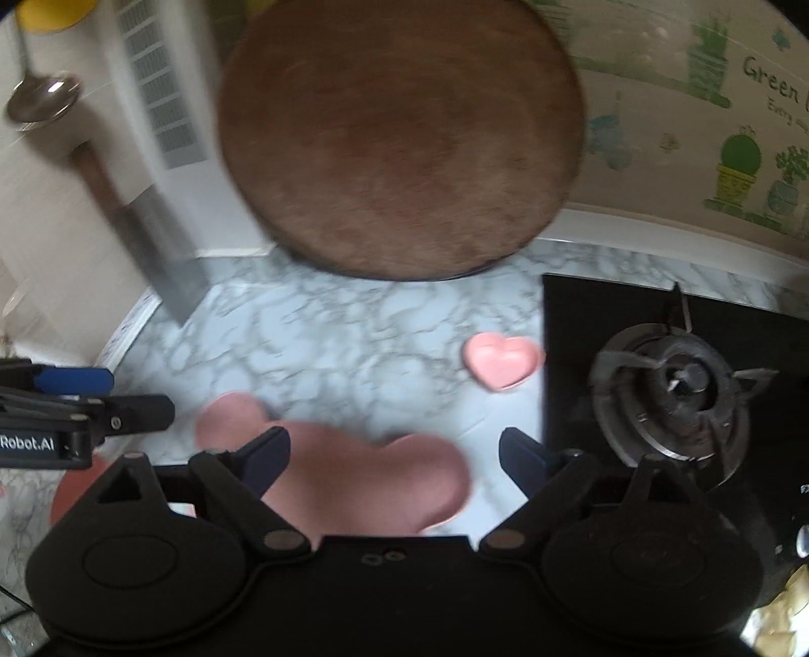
**will need to grip the small pink heart-shaped dish at pixel [501, 361], how wide is it**
2.7 inches

**Nearer to camera: the small pink heart-shaped dish at pixel [501, 361], or the round wooden board?**
the round wooden board

**Q: distance between the round wooden board at pixel [400, 140] and the pink bear-shaped plate at pixel [377, 498]?**
12.5 inches

